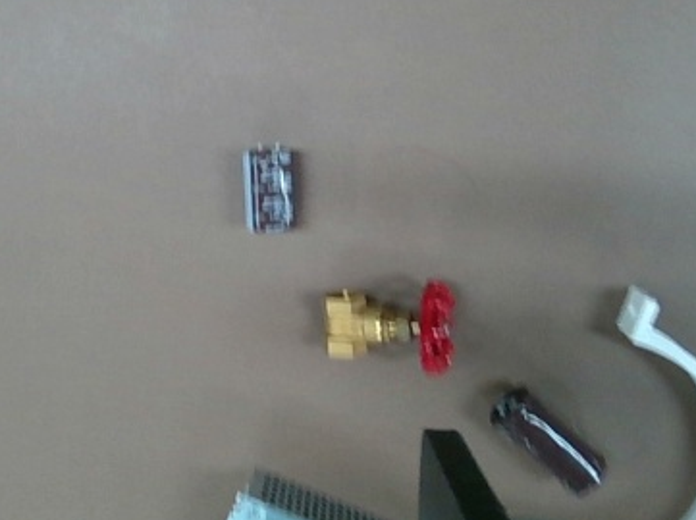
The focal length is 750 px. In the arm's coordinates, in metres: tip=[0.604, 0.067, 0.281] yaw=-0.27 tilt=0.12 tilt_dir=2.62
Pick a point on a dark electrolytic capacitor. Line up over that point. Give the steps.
Dark electrolytic capacitor: at (521, 415)
Where the gripper would land: (288, 261)
Offset right in the picture ≈ 0.133 m
Offset up in the picture ≈ -0.086 m
Picture right, in the arm's axes = (cos(yaw), sin(yaw)) = (cos(-0.27), sin(-0.27)) = (0.964, -0.267)
Picture up, in the arm's axes = (-sin(yaw), cos(yaw)) = (0.267, 0.964)
Move = offset right × picture right + offset up × picture up = 0.133 × (0.964, -0.267) + (-0.086) × (0.267, 0.964) = (0.105, -0.118) m
Target = tip + move = (0.604, 0.067) + (0.105, -0.118) = (0.709, -0.051) m
Length of the move = √(0.105² + (-0.118)²) = 0.158 m
Lined up to begin with (within 0.02 m)? 0.158 ≥ 0.02, so no
